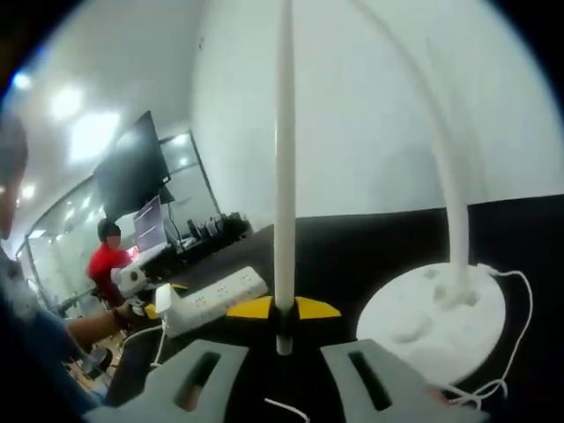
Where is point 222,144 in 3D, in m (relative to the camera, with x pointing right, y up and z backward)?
(-0.487, 0.559, -1.349)

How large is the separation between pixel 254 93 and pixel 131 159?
66.1cm

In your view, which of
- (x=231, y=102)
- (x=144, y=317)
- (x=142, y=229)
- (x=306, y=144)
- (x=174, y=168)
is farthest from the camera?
(x=174, y=168)

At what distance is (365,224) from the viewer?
0.414 metres

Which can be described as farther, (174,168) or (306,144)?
(174,168)

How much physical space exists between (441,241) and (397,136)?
9.79 inches

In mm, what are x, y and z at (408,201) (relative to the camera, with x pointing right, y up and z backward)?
(294, 30, -367)

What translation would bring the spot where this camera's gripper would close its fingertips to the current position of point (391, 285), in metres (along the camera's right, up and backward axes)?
(0.105, -0.021, -0.038)

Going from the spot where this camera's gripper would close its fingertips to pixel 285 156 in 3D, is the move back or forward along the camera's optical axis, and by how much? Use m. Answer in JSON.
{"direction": "back", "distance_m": 0.042}

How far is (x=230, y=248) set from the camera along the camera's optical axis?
2.513 feet

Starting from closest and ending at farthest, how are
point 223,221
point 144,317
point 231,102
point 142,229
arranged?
1. point 144,317
2. point 142,229
3. point 231,102
4. point 223,221

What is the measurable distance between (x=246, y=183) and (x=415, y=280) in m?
1.193

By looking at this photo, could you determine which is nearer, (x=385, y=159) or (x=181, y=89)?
(x=385, y=159)

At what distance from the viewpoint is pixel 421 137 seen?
11.03 inches

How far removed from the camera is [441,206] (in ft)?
0.966

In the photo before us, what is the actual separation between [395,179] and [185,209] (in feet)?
9.403

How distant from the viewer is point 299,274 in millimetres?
314

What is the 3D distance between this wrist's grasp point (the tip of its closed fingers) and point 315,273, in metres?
0.178

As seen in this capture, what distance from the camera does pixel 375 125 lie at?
0.360 meters

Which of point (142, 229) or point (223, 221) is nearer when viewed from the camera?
point (142, 229)

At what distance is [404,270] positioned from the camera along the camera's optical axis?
192mm

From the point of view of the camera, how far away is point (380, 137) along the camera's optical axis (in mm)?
366

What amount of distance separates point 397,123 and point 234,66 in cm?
87.9

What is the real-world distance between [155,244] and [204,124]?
139.5 centimetres

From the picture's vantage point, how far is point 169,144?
8.244ft

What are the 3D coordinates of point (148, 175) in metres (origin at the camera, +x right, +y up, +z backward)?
(-0.598, 0.170, -0.651)

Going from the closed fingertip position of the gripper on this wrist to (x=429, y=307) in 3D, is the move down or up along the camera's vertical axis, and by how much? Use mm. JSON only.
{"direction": "down", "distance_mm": 25}
